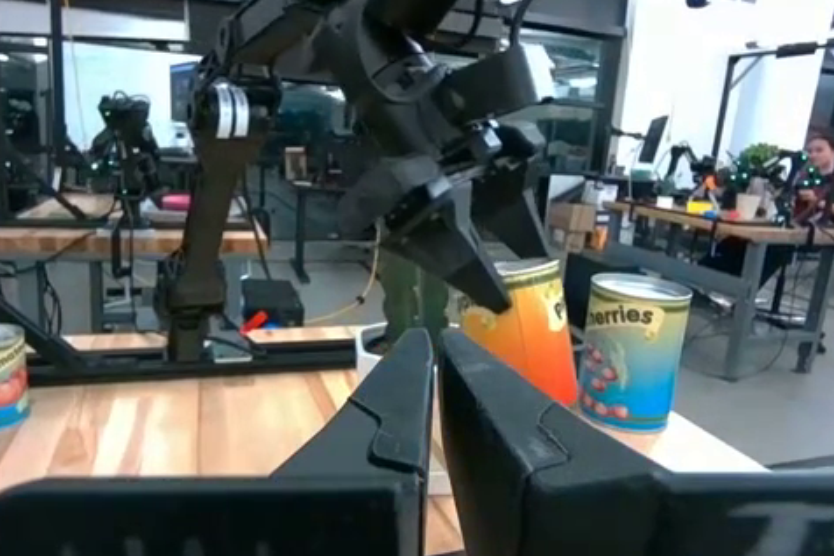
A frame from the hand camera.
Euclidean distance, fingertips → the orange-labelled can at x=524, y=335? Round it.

23 cm

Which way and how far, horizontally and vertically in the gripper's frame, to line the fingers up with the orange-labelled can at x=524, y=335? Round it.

7 cm right, 10 cm down

